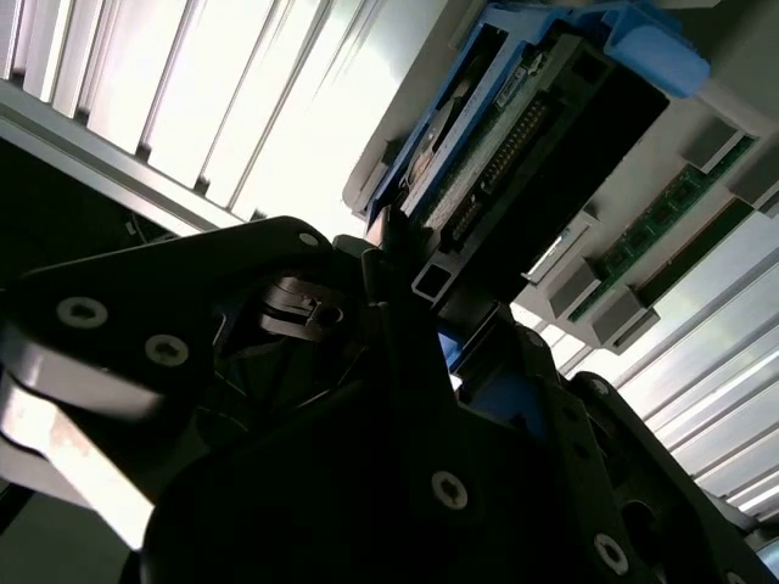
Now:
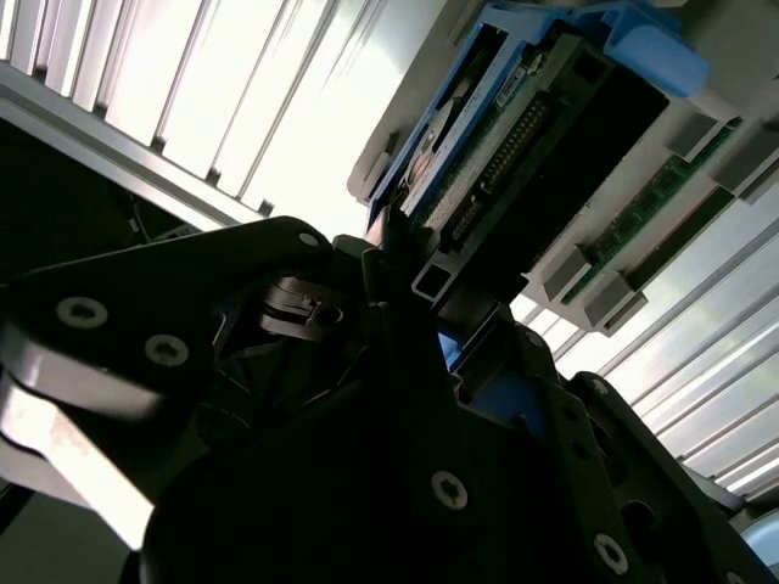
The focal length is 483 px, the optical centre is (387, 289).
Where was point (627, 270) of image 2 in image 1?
[637, 285]
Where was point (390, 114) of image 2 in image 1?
[388, 119]
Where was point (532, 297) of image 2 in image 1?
[537, 313]
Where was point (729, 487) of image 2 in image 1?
[741, 507]
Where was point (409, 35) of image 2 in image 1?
[408, 39]
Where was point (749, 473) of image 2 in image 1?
[761, 493]
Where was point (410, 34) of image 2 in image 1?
[409, 37]
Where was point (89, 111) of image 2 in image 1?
[70, 117]
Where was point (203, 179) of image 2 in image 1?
[191, 189]
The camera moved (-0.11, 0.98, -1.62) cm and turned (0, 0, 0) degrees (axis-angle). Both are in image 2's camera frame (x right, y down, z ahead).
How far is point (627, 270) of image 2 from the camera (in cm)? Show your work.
Match in image 1: (637, 285)
Lens distortion: small
With the camera's turn undone = (637, 285) rotated by (0, 0, 0) degrees = (637, 285)
Disparity in y = 285 - 270 = 15 px
Pixels from centre = 285 - 289 = -4 px
Depth = (focal length * move down - pixels from centre * move ahead) / disparity = (483 * 0.98 - (-4) * (-1.62)) / 15 = (473.34 - 6.48) / 15 = 466.86 / 15 = 31.1 cm
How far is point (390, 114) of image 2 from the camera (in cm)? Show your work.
Match in image 1: (388, 119)
Lens distortion: small
With the camera's turn undone = (388, 119) rotated by (0, 0, 0) degrees = (388, 119)
Disparity in y = 119 - 114 = 5 px, too small to triangulate
Estimated depth ~ 28.6 cm
